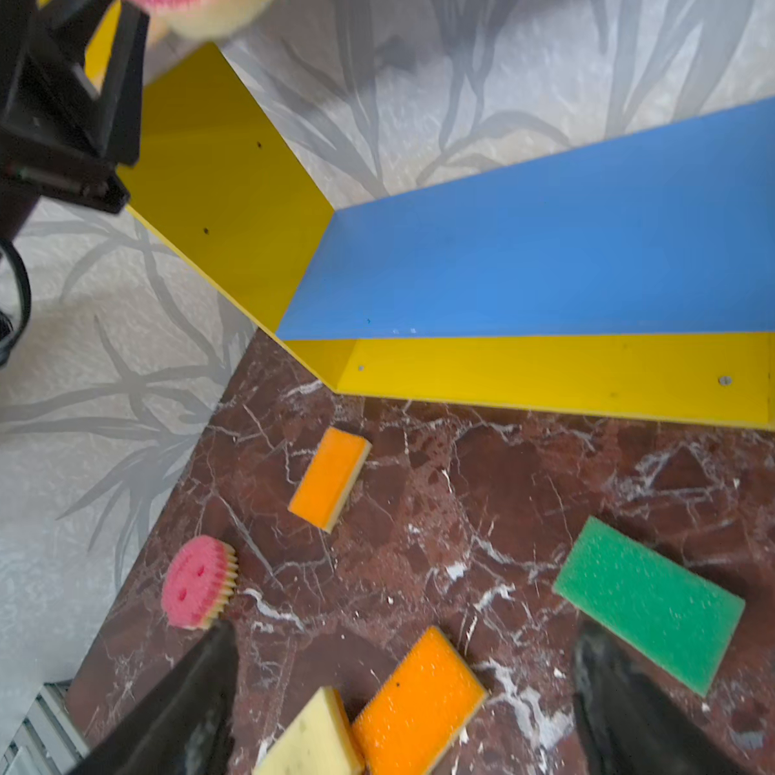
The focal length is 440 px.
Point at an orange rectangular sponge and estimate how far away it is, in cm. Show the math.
Position in the image: (412, 719)
Endpoints: (383, 685), (453, 740)
Apparent span = √((453 - 383)² + (740 - 685)²) = 89 px
True span ≈ 7.3 cm
Distance from the camera = focal length · true span / apparent span = 440 · 7.3 / 89 = 36.1 cm
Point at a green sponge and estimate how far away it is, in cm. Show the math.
Position in the image: (666, 609)
Endpoints: (627, 642), (671, 562)
Apparent span = √((671 - 627)² + (642 - 562)²) = 91 px
True span ≈ 6.6 cm
Distance from the camera = focal length · true span / apparent span = 440 · 6.6 / 91 = 31.9 cm
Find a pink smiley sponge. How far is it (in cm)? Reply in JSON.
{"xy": [201, 574], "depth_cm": 56.2}
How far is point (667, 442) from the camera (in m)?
0.398
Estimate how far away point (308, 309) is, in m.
0.537
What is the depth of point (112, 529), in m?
0.738
